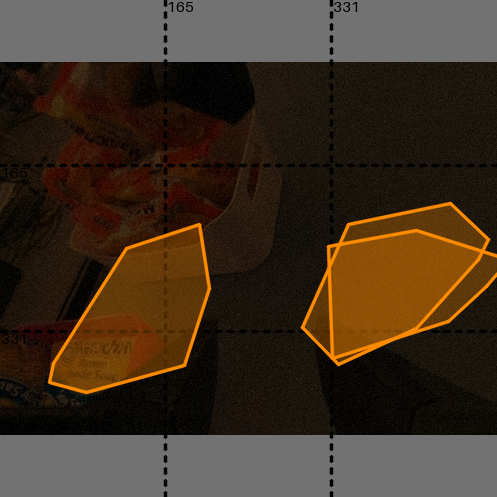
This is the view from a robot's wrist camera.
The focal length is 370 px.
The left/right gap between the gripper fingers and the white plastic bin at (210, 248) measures 3.1 centimeters left.
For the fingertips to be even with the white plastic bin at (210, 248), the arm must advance 19.2 centimeters.
